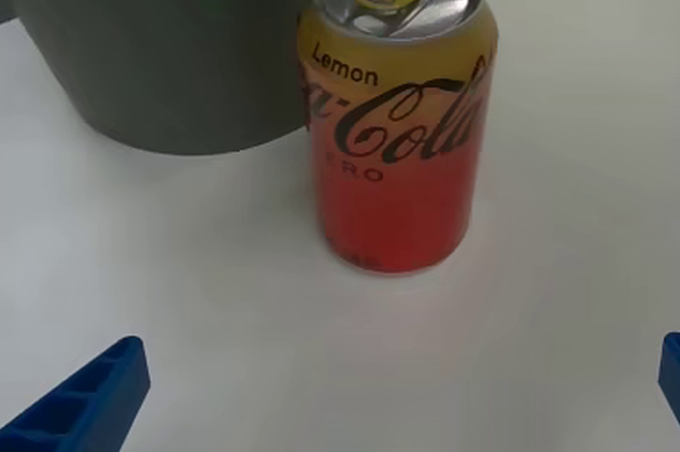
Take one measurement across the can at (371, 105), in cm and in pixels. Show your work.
True span ≈ 5.8 cm
Endpoints: (308, 105), (485, 105)
Apparent span = 485 - 308 = 177 px
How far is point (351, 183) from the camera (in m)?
0.243
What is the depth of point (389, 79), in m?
0.205
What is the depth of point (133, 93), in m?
0.299
